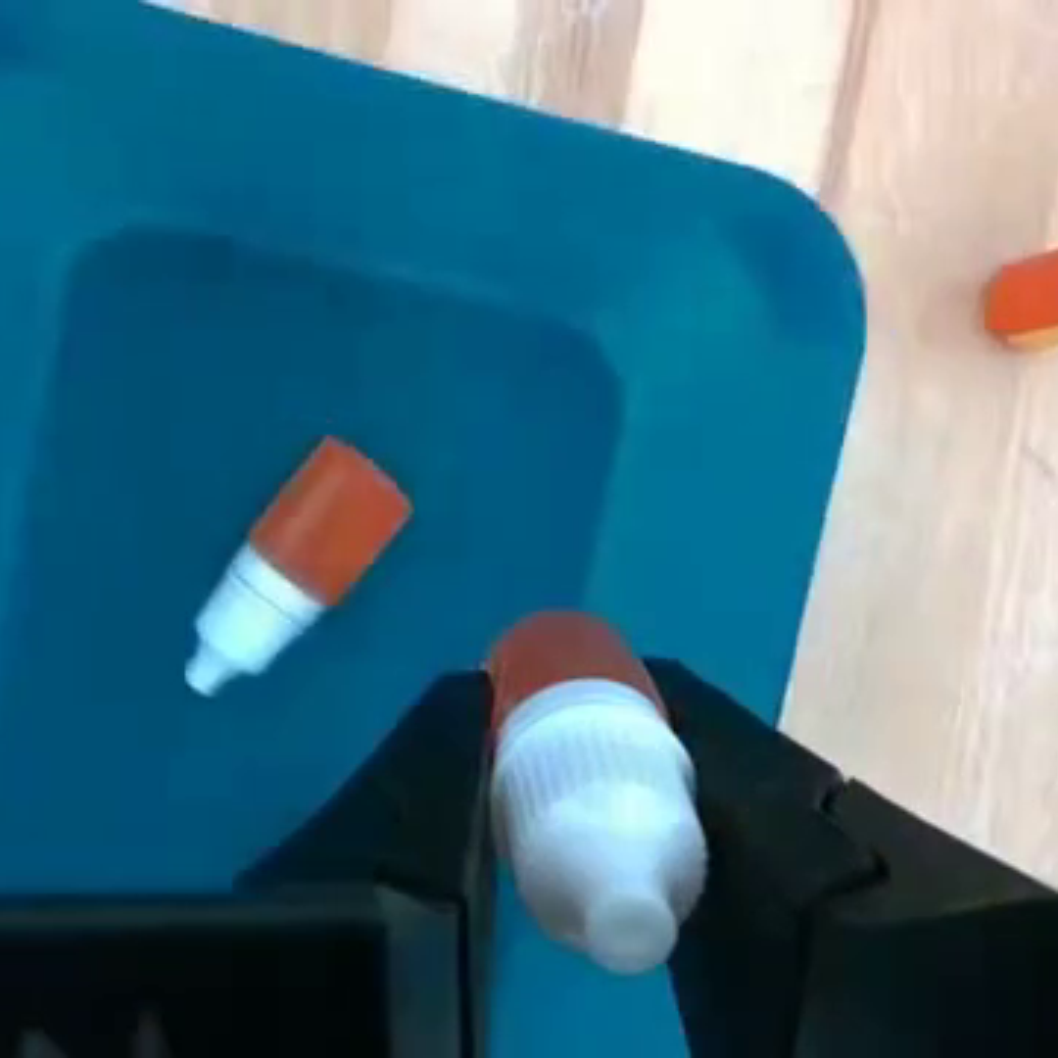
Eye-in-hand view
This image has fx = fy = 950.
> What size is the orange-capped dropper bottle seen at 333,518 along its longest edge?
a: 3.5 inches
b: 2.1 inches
b
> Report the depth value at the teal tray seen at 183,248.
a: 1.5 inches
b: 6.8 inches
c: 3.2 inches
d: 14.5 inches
b
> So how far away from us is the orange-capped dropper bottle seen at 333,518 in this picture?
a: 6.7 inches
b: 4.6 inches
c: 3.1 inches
a
